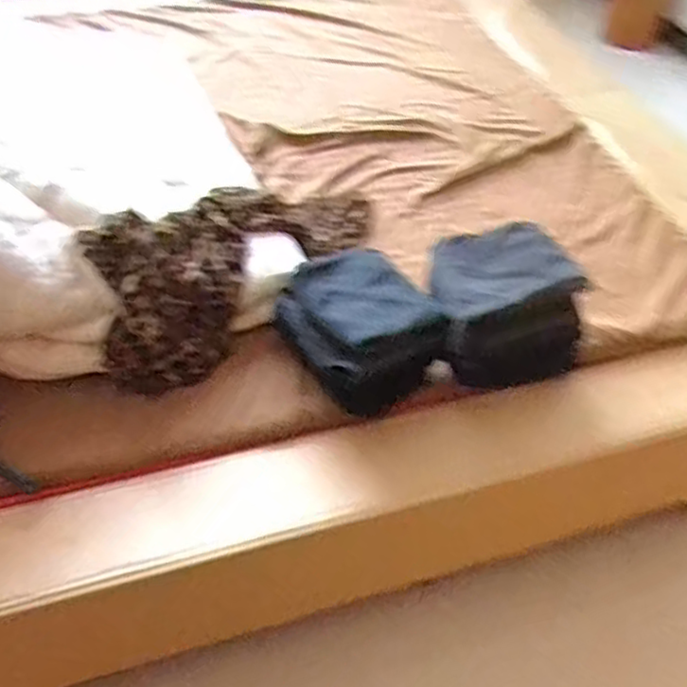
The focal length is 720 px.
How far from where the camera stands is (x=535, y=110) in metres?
2.064

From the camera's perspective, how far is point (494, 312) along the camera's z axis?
1.249 meters

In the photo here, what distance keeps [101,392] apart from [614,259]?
113.1 cm

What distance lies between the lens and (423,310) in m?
1.234

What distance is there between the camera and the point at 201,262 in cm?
140.1

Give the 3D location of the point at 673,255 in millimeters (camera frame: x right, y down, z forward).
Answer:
(740, -199, 1607)

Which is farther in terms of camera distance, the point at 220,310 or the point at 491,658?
the point at 491,658

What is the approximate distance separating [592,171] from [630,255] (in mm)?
334

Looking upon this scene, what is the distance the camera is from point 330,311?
1217 millimetres

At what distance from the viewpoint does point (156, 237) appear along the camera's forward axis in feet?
4.420

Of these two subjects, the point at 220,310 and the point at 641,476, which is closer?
the point at 220,310

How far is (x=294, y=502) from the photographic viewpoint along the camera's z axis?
1387mm

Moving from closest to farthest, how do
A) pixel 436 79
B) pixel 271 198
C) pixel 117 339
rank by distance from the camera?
1. pixel 117 339
2. pixel 271 198
3. pixel 436 79

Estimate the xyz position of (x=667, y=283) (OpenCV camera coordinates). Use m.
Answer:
(0.689, -0.128, 1.523)

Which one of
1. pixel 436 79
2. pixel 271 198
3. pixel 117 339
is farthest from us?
pixel 436 79

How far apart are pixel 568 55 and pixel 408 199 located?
0.954 meters

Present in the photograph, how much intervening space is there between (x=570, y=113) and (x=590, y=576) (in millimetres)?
1257

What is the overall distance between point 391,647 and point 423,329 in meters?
0.774

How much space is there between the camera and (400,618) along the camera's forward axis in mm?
1586

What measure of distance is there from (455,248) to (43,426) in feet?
2.785

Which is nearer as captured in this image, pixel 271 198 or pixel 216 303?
pixel 216 303

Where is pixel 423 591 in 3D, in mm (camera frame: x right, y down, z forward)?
(178, 551, 1589)

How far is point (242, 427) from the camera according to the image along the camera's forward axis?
1.327 meters
